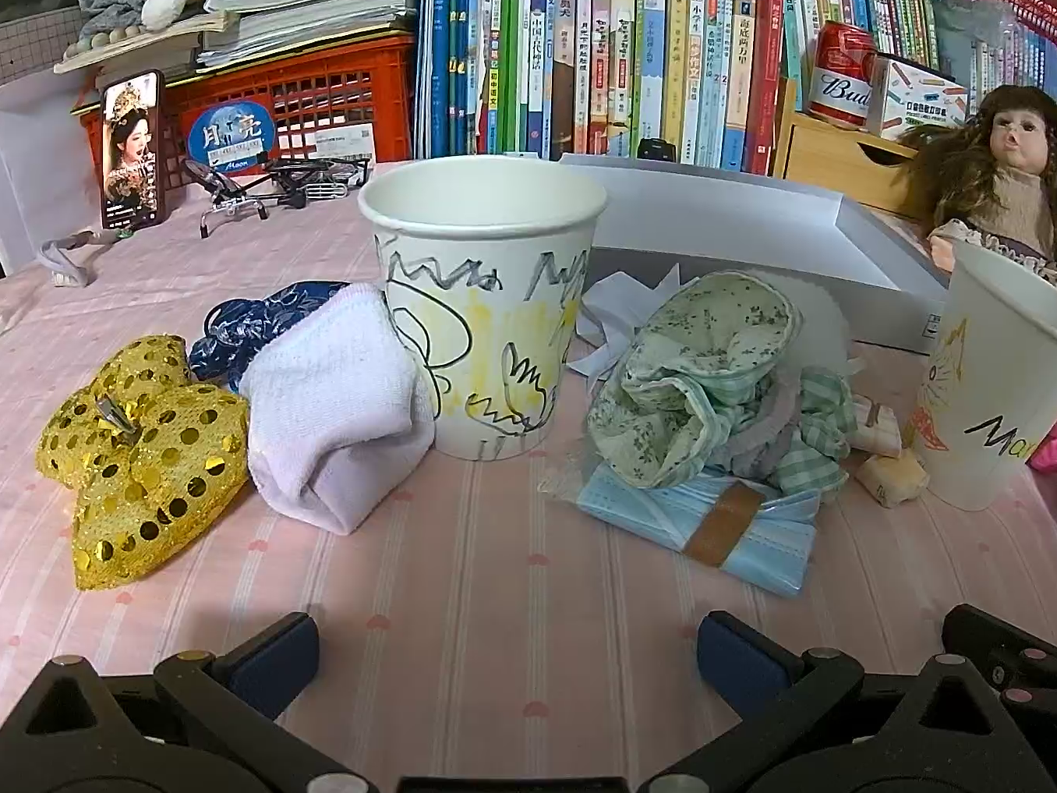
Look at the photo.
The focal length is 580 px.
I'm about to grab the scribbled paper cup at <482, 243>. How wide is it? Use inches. 2.3 in
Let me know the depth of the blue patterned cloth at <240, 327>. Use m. 0.221 m
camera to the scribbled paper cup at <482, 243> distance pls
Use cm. 14.2 cm
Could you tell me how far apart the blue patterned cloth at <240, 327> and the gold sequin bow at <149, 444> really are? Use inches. 3.4 in
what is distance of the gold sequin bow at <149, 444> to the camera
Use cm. 15.3 cm
